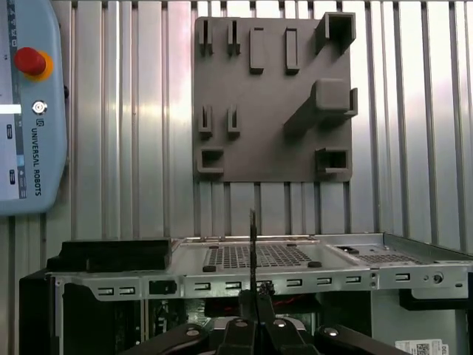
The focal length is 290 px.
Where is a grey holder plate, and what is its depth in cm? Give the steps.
Position in the image: (275, 97)
Endpoints: (194, 97), (356, 97)
Size in the image = 356 - 194 = 162 px
Real size ≈ 20.1 cm
Distance from the camera = focal length * real size / size in the image = 290 * 20.1 / 162 = 36.0 cm
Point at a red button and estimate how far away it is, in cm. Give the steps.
Position in the image: (30, 62)
Endpoints: (25, 72), (35, 50)
Size in the image = sqrt((35 - 25)^2 + (72 - 50)^2) = 24 px
Real size ≈ 2.7 cm
Distance from the camera = focal length * real size / size in the image = 290 * 2.7 / 24 = 32.6 cm
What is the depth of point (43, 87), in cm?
34.0
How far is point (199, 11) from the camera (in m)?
0.39
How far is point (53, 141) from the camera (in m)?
0.34
